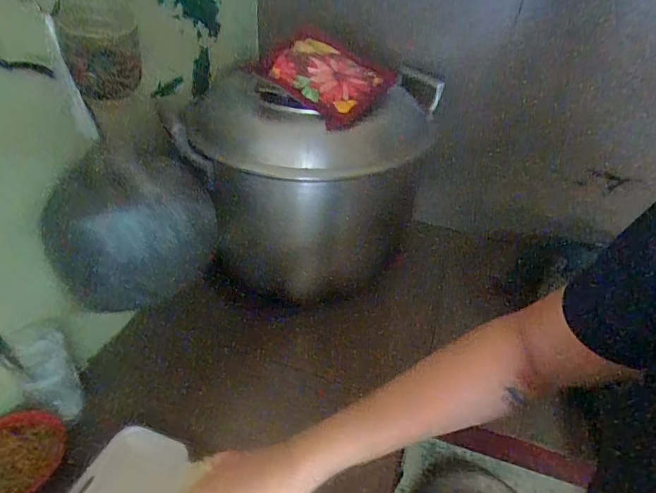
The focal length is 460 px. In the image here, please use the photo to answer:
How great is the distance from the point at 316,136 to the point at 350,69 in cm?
12.8

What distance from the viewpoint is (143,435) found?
1.997 ft

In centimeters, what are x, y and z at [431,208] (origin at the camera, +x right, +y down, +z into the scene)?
(13.9, -5.1, 61.3)

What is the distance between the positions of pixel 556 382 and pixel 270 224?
17.14 inches

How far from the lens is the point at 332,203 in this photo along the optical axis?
63.9cm

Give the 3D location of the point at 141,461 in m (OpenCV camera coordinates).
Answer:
(-0.240, 0.277, 0.586)

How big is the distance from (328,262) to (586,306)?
0.434 metres

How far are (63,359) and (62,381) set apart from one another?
2.9 centimetres

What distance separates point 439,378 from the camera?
0.395 metres

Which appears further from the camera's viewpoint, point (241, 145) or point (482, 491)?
point (482, 491)

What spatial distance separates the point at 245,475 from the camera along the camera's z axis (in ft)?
1.222

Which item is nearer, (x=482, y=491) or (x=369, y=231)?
(x=369, y=231)

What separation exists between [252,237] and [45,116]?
30.3 cm

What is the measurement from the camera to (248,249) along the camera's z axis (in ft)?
2.318

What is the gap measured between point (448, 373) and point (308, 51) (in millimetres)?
530

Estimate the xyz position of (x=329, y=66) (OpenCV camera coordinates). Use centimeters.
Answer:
(0.3, -27.2, 68.8)

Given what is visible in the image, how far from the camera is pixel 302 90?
2.201 feet

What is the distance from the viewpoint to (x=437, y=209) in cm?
60.7

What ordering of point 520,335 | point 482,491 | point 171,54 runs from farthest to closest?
point 482,491
point 171,54
point 520,335

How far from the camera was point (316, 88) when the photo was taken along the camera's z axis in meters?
0.666

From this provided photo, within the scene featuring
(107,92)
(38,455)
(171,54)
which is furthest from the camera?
(171,54)

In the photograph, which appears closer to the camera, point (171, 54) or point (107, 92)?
point (107, 92)

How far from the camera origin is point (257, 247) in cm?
70.7
